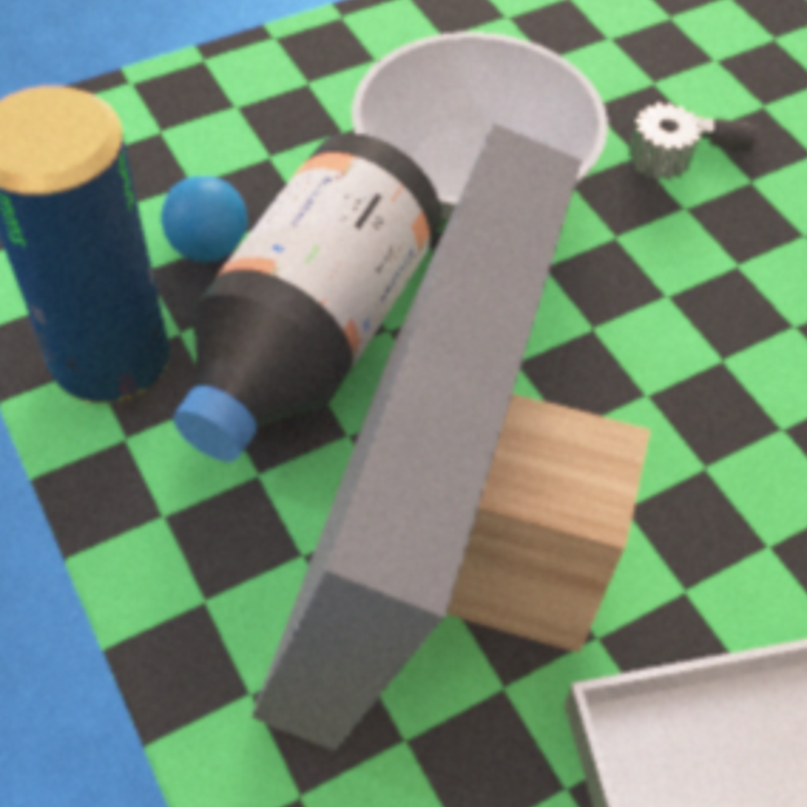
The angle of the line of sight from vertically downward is 35°.
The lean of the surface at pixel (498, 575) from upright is 0°.
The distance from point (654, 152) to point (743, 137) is 54 mm.
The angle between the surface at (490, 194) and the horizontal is 13°.
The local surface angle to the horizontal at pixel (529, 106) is 51°.
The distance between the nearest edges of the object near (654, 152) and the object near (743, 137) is 5 mm.
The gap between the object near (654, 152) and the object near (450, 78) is 27 mm.
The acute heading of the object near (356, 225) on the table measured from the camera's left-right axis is 64°.
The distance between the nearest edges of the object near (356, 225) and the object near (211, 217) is 17 mm.
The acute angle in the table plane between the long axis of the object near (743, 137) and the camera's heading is 79°.
